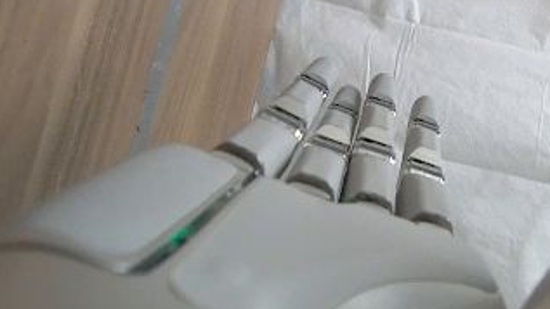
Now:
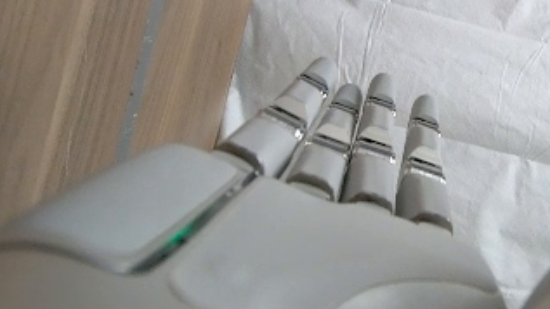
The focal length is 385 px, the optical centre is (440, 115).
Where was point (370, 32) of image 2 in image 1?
[398, 55]
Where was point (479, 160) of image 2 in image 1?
[520, 192]
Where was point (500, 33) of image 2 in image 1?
[538, 53]
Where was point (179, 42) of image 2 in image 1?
[194, 70]
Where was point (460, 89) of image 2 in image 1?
[497, 115]
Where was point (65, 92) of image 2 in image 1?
[51, 129]
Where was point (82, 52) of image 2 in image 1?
[74, 80]
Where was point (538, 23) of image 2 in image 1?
out of view
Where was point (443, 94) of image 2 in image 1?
[478, 120]
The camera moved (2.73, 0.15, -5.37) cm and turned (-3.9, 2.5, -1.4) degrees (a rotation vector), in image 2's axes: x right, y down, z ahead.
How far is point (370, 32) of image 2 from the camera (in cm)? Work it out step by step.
In image 1: (398, 55)
Lens distortion: small, but non-square pixels can throw off triangulation
Depth: about 59.8 cm
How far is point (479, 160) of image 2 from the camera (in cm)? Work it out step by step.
In image 1: (520, 192)
Lens distortion: small, but non-square pixels can throw off triangulation
Depth: about 64.9 cm
